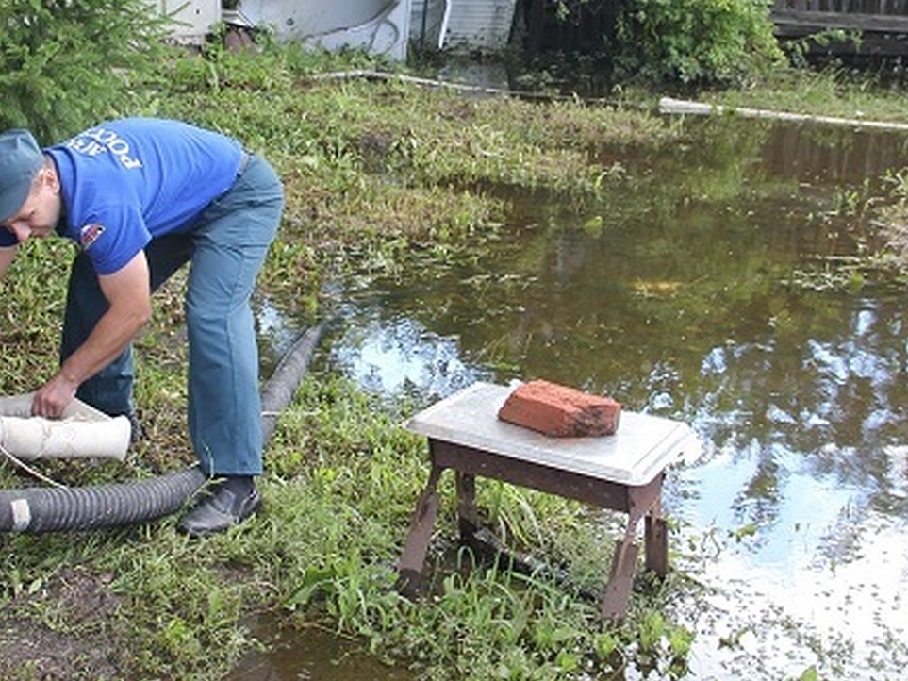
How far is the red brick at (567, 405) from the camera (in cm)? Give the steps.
Endpoints: (505, 397), (617, 429)
True span ≈ 32.8 cm
Span in pixels = sqrt((617 - 505)^2 + (429 - 397)^2) = 116 px
Focal length ≈ 1480 px
Depth = focal length * true span / span in pixels = 1480 * 32.8 / 116 = 418.5 cm
